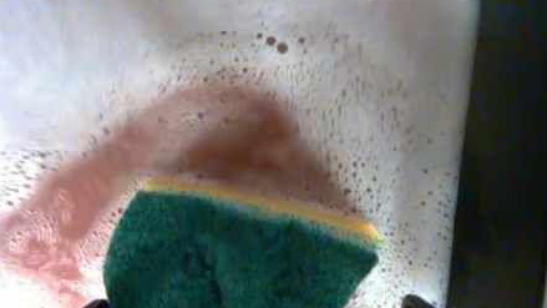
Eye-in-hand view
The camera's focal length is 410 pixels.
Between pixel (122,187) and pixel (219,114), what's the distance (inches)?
1.5 in

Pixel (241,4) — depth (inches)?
5.0 in

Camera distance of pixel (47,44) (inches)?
4.8 in

